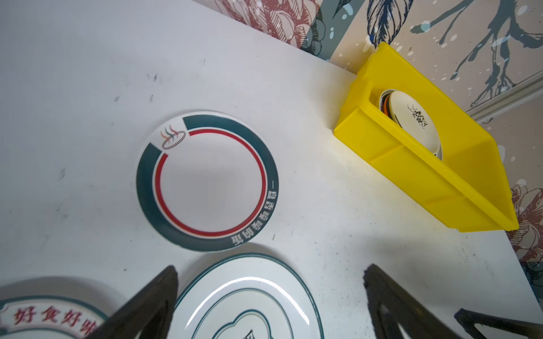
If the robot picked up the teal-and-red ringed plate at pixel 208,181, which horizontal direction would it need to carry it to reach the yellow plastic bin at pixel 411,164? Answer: right
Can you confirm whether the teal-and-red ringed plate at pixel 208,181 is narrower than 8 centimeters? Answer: No
